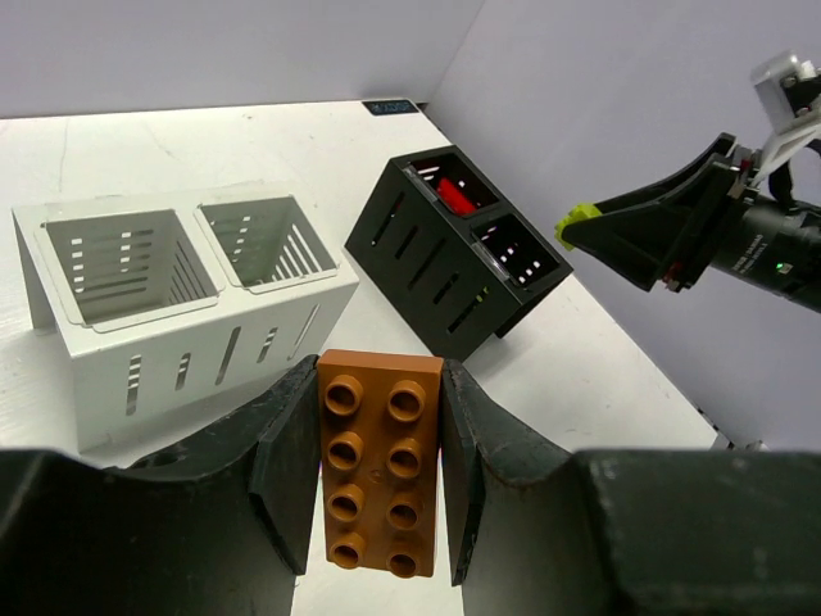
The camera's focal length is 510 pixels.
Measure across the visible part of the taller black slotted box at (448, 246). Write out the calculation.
True size ≈ 16.0 cm
Opposite edges: (391, 301), (502, 196)
Size in pixels = √((502 − 391)² + (301 − 196)²) = 153 px
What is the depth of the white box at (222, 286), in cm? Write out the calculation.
True size ≈ 18.3 cm
Opposite edges: (56, 327), (342, 258)
Size in pixels = √((342 − 56)² + (327 − 258)²) = 294 px
Distance from the camera = focal length × true size ÷ size in pixels = 510 × 18.3 ÷ 294 = 31.7 cm
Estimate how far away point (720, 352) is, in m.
0.698
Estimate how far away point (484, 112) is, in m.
0.831
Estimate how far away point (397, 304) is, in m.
0.548
